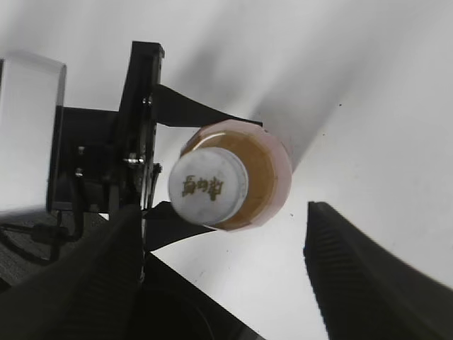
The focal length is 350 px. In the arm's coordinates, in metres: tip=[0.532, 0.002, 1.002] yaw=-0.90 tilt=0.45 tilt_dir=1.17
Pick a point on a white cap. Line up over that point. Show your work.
White cap: at (208, 180)
Going straight down, the gripper lands at: (234, 219)
Error right in the picture ≈ -0.009 m
Error up in the picture ≈ 0.016 m
Picture right, in the arm's axes = (cos(yaw), sin(yaw)) = (cos(-0.90), sin(-0.90)) = (0.622, -0.783)
Picture up, in the arm's axes = (-sin(yaw), cos(yaw)) = (0.783, 0.622)
Move = error right · picture right + error up · picture up = -0.009 · (0.622, -0.783) + 0.016 · (0.783, 0.622) = (0.007, 0.017) m
New position = tip + move = (0.532, 0.002) + (0.007, 0.017) = (0.539, 0.019) m
Distance to move = √(0.007² + 0.017²) = 0.018 m
Lined up already (within 0.02 m)? 0.018 < 0.02, so yes
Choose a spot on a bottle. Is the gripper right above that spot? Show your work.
Bottle: at (230, 178)
Going straight down, the gripper lands at: (234, 219)
Error right in the picture ≈ -0.001 m
Error up in the picture ≈ 0.016 m
Picture right, in the arm's axes = (cos(yaw), sin(yaw)) = (cos(-0.90), sin(-0.90)) = (0.622, -0.783)
Picture up, in the arm's axes = (-sin(yaw), cos(yaw)) = (0.783, 0.622)
Move = error right · picture right + error up · picture up = -0.001 · (0.622, -0.783) + 0.016 · (0.783, 0.622) = (0.012, 0.011) m
New position = tip + move = (0.532, 0.002) + (0.012, 0.011) = (0.544, 0.013) m
Distance to move = √(0.012² + 0.011²) = 0.016 m
Lined up (within 0.02 m)? 0.016 < 0.02, so yes
